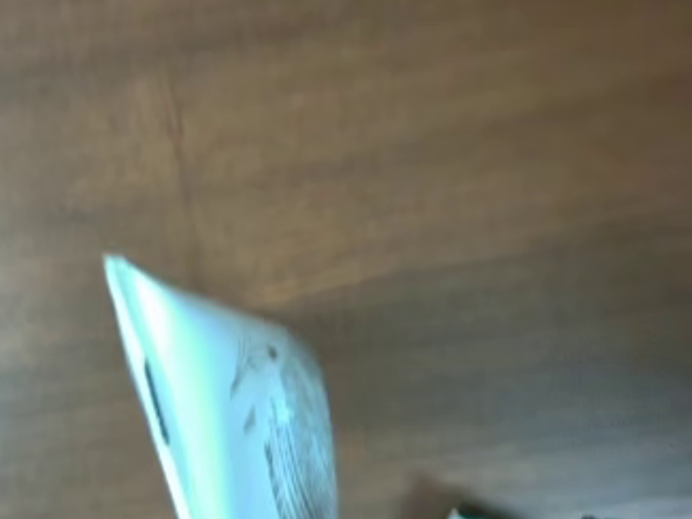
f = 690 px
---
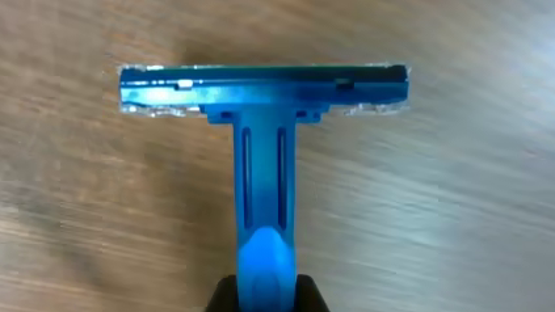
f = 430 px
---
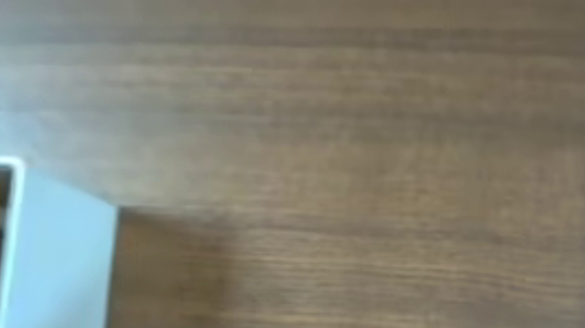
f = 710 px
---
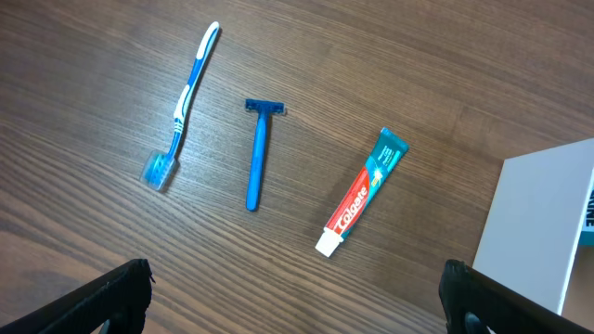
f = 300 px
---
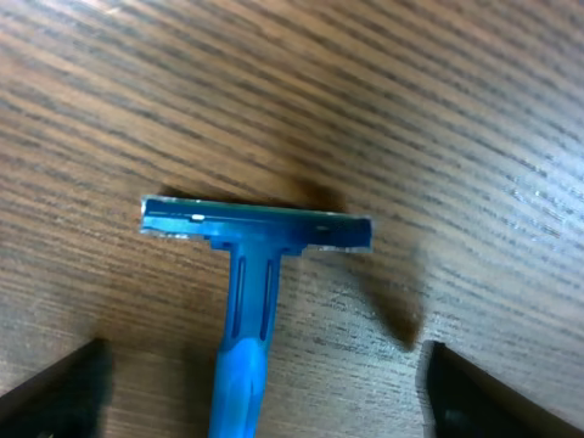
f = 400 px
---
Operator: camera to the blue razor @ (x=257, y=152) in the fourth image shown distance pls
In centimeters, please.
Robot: 29.8
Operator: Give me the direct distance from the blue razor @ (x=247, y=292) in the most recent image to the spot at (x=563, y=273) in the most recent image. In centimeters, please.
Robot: 7.4
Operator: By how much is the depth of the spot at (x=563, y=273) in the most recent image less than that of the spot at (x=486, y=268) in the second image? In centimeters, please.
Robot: 3.0
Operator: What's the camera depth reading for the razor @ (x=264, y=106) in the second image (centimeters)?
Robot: 6.3
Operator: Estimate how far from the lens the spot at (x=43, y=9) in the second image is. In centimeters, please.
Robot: 7.2
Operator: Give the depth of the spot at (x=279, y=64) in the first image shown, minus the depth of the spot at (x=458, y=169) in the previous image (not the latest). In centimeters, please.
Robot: -4.4
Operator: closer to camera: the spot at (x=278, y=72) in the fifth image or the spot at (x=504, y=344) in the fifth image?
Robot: spot at (x=278, y=72) in the fifth image
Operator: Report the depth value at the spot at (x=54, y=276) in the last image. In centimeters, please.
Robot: 8.2
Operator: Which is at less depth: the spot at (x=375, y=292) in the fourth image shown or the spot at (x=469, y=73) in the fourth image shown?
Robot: spot at (x=375, y=292) in the fourth image shown
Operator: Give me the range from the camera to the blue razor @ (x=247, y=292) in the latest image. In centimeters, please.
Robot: 7.3
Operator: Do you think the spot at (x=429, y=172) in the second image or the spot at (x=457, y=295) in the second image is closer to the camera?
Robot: spot at (x=429, y=172) in the second image
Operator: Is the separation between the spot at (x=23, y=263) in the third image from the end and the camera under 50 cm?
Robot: Yes
